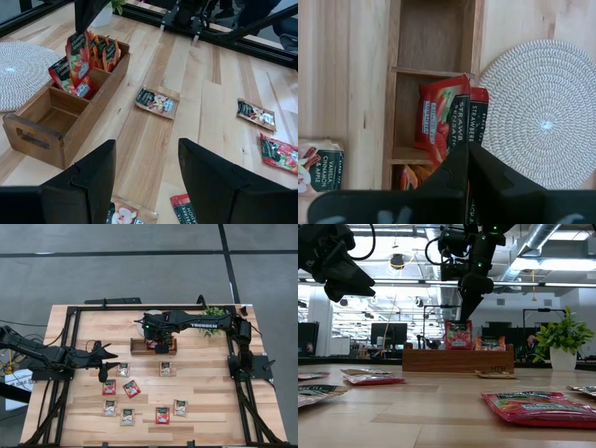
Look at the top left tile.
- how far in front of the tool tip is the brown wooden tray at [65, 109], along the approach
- 0.195 m
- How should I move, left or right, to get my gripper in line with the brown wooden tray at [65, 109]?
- Left
